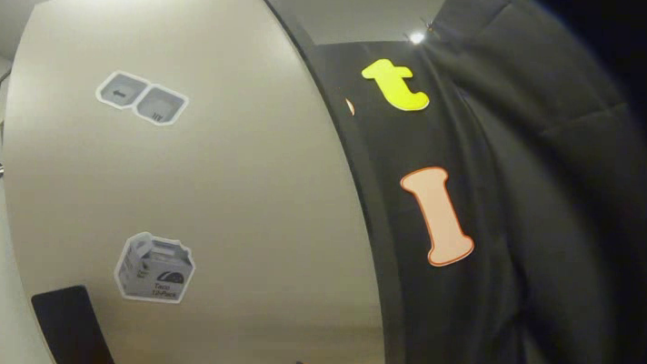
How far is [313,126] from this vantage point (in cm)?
24.8

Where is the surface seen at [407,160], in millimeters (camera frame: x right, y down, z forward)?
(272, -86, 906)

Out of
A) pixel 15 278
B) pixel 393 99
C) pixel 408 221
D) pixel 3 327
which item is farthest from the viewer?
pixel 393 99

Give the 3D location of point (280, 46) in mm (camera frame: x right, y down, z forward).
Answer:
(-29, -155, 263)

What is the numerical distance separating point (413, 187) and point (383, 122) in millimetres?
263

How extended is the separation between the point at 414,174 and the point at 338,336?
748 mm

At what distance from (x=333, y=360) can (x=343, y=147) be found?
0.209 m

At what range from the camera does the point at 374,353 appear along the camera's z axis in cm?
22.1

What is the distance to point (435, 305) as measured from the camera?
0.742 meters

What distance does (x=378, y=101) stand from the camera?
3.275 feet

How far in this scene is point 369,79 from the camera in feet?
3.423

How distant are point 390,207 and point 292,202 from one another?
0.636 m

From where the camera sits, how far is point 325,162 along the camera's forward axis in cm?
24.3

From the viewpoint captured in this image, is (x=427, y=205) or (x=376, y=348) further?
(x=427, y=205)

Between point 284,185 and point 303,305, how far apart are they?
110 millimetres

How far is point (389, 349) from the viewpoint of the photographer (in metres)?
0.225

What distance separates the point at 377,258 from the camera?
0.779ft

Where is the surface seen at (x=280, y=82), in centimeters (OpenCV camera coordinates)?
(-3.2, -10.4, 25.1)

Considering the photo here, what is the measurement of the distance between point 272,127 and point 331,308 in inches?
6.94

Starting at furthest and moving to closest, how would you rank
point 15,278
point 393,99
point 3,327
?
1. point 393,99
2. point 15,278
3. point 3,327

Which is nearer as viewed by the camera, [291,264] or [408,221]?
[291,264]

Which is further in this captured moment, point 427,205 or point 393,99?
point 393,99

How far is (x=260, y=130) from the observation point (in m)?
0.233
